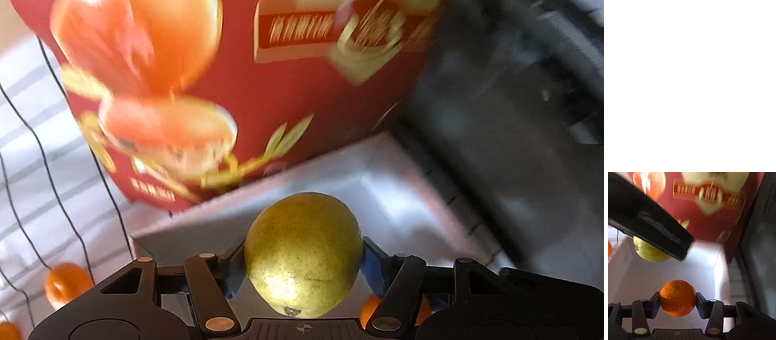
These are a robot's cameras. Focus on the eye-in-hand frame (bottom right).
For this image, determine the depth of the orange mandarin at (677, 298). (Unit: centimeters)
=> That's 10 cm.
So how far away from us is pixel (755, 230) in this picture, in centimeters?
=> Pixel (755, 230) sits about 23 cm away.
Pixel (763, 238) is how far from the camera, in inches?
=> Close to 8 in.
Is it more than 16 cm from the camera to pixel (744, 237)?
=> Yes.
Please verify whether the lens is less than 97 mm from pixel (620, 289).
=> No.
